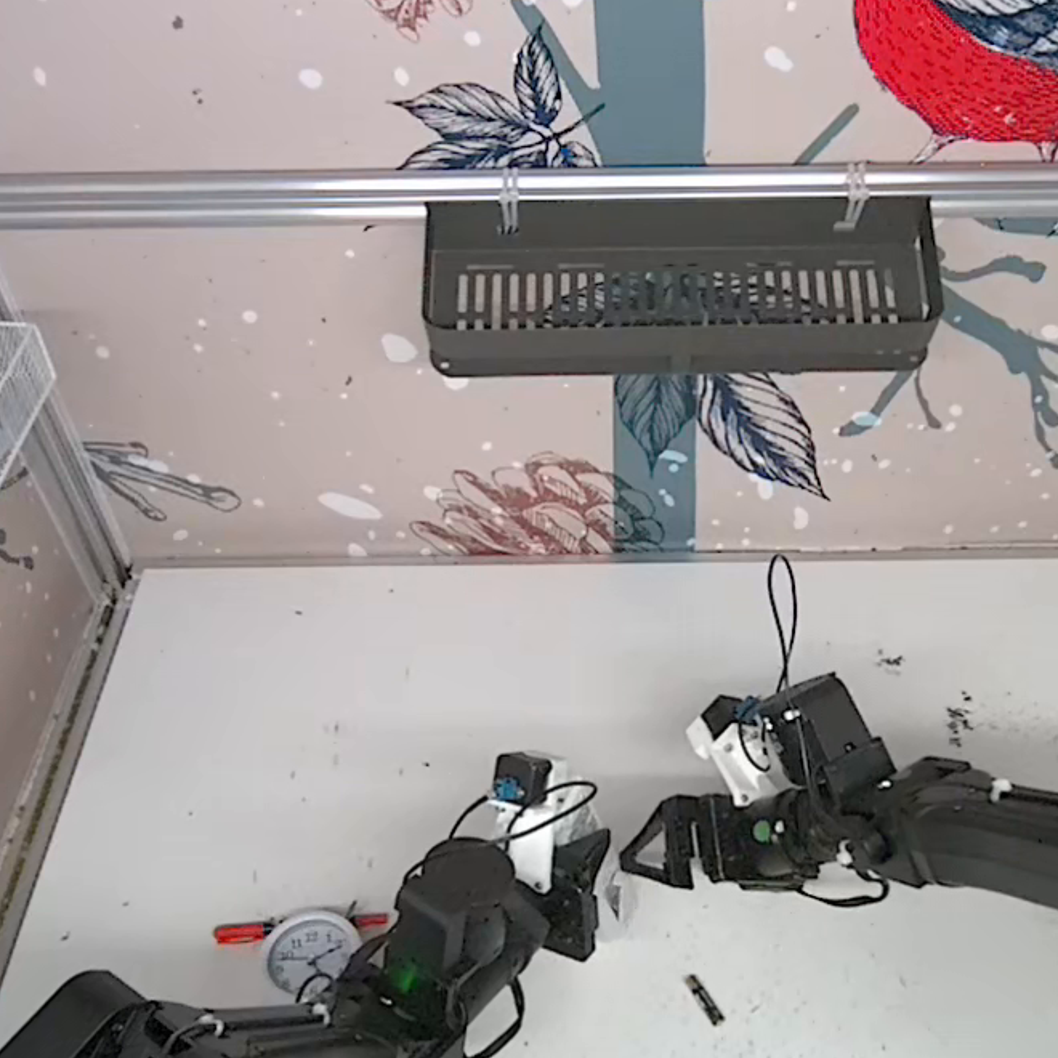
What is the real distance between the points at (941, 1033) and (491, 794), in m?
0.416
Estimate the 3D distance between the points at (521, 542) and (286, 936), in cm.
52.8
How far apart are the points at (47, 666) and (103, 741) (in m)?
0.143
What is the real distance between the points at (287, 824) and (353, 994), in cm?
41.1
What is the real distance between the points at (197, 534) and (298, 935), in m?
0.539
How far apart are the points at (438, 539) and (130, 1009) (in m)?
0.827
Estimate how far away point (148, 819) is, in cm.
105.6
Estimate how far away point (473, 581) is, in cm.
128.1
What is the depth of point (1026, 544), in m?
1.285
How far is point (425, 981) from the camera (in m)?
0.702
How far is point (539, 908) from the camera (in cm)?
79.1
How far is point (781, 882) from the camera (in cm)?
88.3
